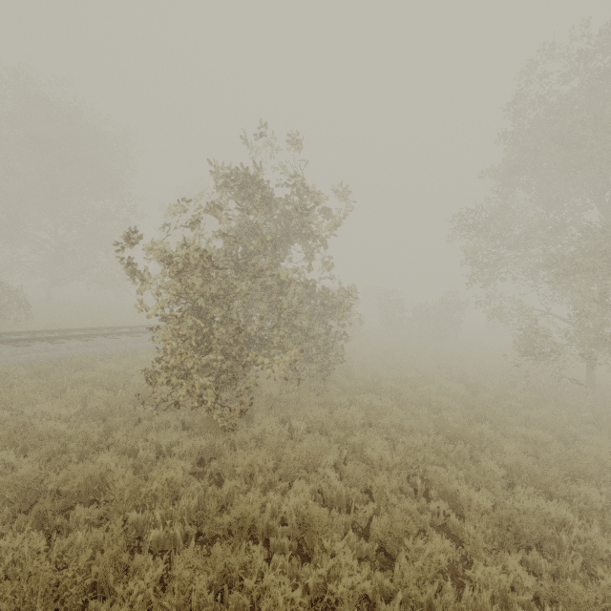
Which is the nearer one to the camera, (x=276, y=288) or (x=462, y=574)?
(x=462, y=574)

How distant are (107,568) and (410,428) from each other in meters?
6.57

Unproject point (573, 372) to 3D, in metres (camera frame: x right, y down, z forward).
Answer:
(15.34, 3.86, 17.50)

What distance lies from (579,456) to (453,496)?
3.45m

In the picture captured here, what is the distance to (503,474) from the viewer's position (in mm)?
6062

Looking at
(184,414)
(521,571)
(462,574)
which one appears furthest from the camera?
(184,414)

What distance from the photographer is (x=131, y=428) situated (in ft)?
21.8

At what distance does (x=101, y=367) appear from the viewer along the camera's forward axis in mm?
9719

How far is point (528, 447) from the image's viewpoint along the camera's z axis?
7.35m

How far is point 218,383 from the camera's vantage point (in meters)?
7.26

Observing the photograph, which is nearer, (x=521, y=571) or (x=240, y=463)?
(x=521, y=571)

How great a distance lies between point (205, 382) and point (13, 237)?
82.7 ft

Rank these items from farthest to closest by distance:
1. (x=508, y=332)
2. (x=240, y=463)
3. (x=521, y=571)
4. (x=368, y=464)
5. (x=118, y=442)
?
(x=508, y=332), (x=368, y=464), (x=118, y=442), (x=240, y=463), (x=521, y=571)

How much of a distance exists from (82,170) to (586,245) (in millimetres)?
30453

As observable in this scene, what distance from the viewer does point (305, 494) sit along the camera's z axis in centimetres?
478

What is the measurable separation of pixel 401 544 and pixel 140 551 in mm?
3492

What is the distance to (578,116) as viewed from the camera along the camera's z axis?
36.2 ft

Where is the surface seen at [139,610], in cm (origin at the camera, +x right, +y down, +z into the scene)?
(-163, 300, 301)

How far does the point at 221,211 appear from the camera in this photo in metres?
6.71

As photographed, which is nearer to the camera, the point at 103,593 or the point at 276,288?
the point at 103,593

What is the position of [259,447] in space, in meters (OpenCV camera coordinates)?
(-1.01, 3.08, 6.64)

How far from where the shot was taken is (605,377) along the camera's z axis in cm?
1652

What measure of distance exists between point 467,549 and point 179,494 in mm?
4258
